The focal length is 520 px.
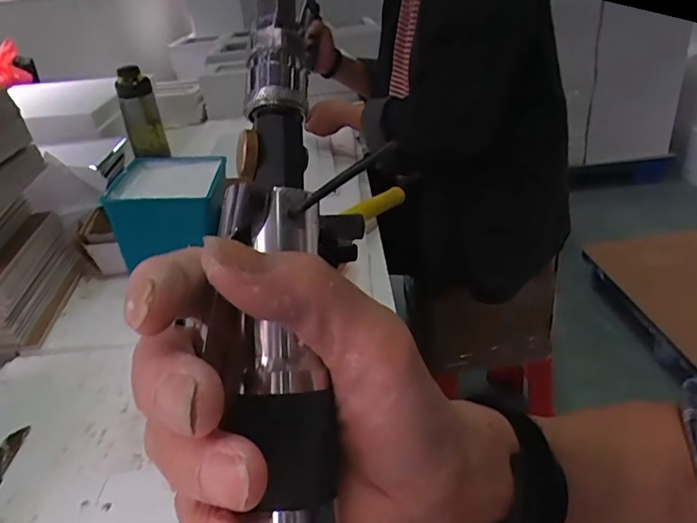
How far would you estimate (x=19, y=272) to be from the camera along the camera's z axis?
1.980 ft

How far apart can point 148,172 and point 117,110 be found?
704 mm

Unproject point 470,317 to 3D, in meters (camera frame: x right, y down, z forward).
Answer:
(0.252, 0.115, 1.065)

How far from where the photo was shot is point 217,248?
0.137 metres

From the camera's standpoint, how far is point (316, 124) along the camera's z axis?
121.0cm

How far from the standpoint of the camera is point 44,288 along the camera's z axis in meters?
0.638

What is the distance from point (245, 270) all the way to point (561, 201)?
47.17 inches

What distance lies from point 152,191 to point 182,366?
1.351ft

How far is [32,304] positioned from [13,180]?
0.161m

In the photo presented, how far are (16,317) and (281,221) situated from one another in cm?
54.2

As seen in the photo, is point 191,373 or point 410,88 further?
point 410,88

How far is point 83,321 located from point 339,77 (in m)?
0.859

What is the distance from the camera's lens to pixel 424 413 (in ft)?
0.550

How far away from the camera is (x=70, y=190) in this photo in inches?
29.26

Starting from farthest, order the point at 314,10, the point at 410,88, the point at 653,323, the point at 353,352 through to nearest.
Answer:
the point at 653,323 > the point at 314,10 > the point at 410,88 > the point at 353,352

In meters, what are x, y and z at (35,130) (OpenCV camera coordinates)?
(-0.615, -0.257, 1.013)

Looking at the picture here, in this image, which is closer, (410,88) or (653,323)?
(410,88)

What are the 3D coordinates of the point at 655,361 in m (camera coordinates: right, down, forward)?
(0.941, 0.307, 1.579)

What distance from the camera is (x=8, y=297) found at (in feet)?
1.873

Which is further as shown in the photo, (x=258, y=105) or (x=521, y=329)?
(x=521, y=329)

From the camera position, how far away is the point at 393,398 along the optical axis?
16.1 cm

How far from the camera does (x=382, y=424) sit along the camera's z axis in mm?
163

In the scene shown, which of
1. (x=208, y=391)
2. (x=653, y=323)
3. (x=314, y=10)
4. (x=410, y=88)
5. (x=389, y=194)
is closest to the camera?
(x=208, y=391)
